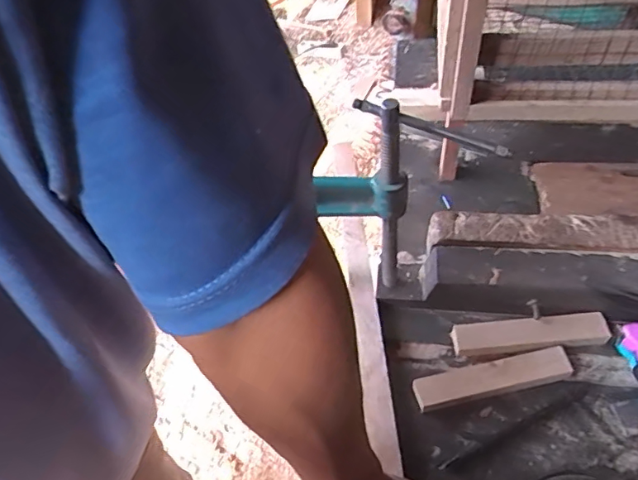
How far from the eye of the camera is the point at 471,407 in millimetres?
434

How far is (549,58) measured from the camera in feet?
1.52

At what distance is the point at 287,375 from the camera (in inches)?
9.08

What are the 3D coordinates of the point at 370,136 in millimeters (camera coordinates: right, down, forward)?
(160, -322, 1579)

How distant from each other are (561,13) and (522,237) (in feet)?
0.62

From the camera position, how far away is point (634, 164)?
596 mm

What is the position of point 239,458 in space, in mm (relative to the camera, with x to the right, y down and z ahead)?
(-174, 476, 1111)

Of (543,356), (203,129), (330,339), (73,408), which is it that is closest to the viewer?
(203,129)

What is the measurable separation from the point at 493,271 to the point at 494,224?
49mm

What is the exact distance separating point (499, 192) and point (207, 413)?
0.88m

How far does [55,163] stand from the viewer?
137mm

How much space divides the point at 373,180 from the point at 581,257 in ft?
0.73

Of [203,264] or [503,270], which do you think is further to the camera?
[503,270]

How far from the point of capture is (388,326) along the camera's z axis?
482 millimetres

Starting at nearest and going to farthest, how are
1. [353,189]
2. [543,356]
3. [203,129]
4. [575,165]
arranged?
[203,129]
[353,189]
[543,356]
[575,165]

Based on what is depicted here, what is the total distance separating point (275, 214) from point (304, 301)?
0.149 ft

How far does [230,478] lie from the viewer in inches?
42.80

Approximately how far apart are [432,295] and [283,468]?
0.78 m

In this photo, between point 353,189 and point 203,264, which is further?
point 353,189

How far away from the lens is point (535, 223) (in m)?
0.48

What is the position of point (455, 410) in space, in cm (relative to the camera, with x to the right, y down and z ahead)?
(11.7, 14.5, 43.4)

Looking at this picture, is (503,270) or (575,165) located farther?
(575,165)

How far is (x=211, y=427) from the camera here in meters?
1.15
